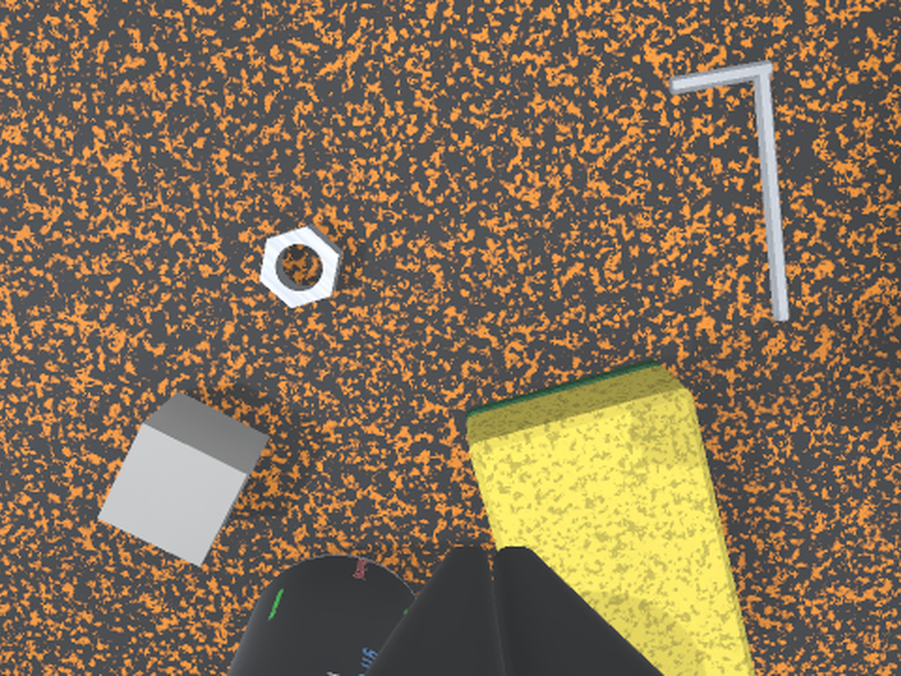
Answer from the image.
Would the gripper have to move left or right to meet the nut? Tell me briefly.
I'm going with left.
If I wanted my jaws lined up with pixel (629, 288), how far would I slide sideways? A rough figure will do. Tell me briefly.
For pixel (629, 288): 4 cm right.
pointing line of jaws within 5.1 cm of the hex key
No.
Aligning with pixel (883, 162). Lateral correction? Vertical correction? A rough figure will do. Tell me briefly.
About 11 cm right and 7 cm up.
